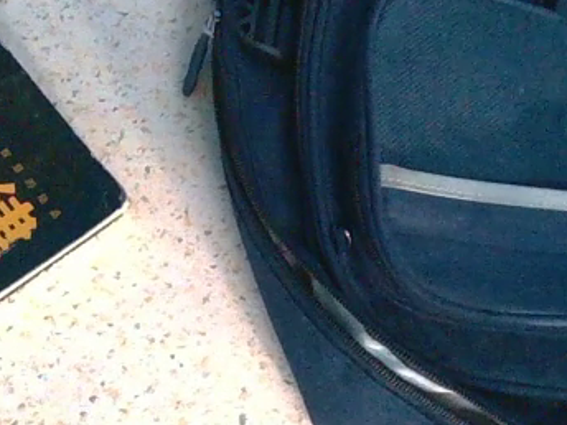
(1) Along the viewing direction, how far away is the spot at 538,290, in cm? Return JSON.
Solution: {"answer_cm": 27.4}
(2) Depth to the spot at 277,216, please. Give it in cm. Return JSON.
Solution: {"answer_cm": 26.0}
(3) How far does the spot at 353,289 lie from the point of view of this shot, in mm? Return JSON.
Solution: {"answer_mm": 253}
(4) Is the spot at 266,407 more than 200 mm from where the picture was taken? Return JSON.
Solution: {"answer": true}
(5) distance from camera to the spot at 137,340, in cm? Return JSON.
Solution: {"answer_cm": 27.6}
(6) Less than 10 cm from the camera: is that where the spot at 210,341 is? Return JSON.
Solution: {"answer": false}
